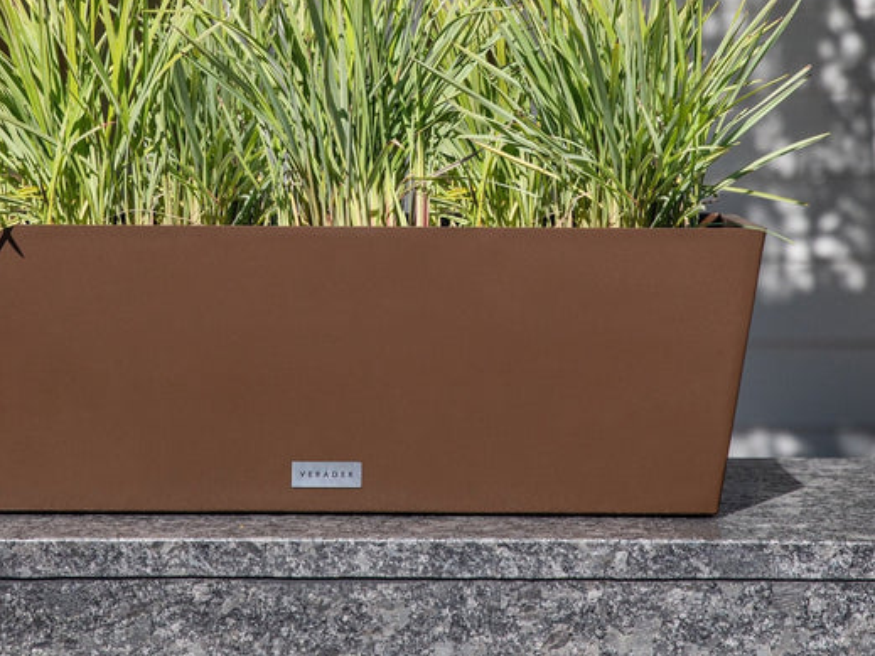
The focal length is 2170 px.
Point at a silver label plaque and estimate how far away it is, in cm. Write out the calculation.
Pixel: (326, 474)
Edges: (290, 474), (361, 474)
Size in the image = 361 - 290 = 71 px
True size ~ 6.1 cm
Distance from the camera = focal length * true size / size in the image = 2170 * 6.1 / 71 = 186.4 cm
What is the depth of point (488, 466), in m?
1.87
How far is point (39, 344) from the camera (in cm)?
186.3
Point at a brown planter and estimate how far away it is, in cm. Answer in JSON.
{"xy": [326, 366], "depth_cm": 186.8}
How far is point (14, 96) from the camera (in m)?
1.94
